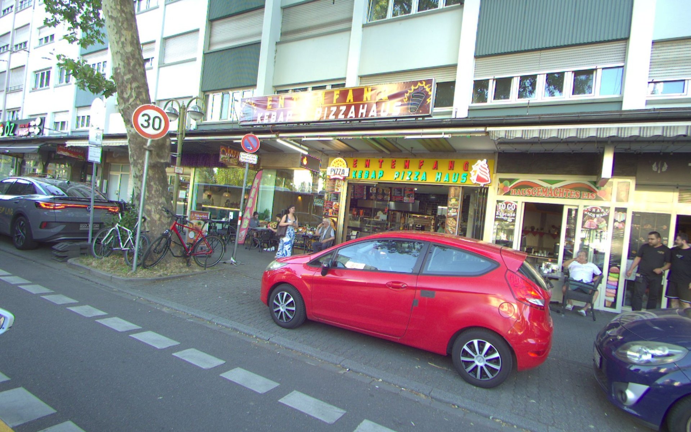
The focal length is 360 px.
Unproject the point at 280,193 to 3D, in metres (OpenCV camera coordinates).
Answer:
(-2.53, -1.18, 13.43)

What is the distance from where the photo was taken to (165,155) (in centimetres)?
649

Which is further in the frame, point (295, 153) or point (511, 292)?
point (295, 153)

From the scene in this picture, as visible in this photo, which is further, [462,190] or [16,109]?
[16,109]

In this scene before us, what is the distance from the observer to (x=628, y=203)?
25.2 ft

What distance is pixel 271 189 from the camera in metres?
13.2

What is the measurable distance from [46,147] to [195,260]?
16.3m

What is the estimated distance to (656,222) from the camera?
7948 millimetres

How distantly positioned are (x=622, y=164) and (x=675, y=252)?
78.4 inches

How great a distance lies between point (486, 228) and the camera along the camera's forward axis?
33.7 ft

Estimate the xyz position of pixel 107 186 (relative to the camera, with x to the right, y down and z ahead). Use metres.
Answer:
(-12.54, -1.96, 18.58)

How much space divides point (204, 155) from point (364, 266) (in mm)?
11954

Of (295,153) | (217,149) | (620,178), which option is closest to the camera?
(620,178)

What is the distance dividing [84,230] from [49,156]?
1878 cm

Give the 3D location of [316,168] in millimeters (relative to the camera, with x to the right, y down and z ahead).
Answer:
(-934, -1698, 10949)

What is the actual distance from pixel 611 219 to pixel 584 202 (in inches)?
24.9

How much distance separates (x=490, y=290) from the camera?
367 cm

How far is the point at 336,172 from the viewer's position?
11202 millimetres

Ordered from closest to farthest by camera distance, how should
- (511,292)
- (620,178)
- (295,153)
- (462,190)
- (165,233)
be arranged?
(511,292) < (165,233) < (620,178) < (462,190) < (295,153)

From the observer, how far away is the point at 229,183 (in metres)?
21.8

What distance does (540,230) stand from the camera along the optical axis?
1300 cm

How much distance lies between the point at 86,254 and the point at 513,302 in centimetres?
823

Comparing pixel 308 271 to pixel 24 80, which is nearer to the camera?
pixel 308 271
